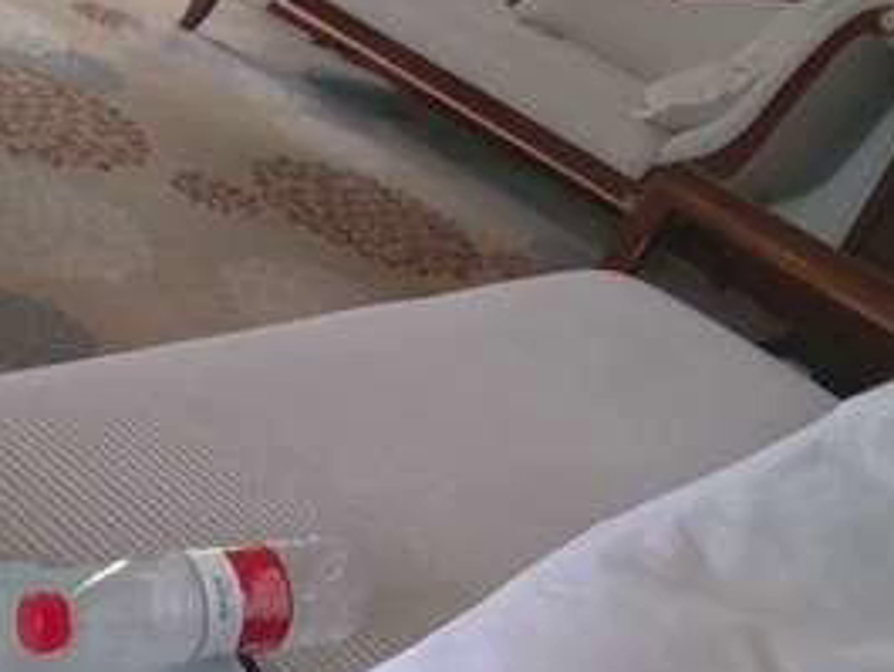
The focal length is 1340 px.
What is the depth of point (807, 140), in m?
3.03
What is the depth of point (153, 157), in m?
2.82
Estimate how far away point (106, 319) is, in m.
2.11
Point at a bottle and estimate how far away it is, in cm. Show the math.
Position in the image: (288, 592)
Opposite edges: (182, 553), (193, 661)
Apparent size = sqrt((193 - 182)^2 + (661 - 553)^2) = 109 px
Physical size ≈ 5.9 cm
Depth = focal length * physical size / apparent size = 1340 * 5.9 / 109 = 72.5 cm
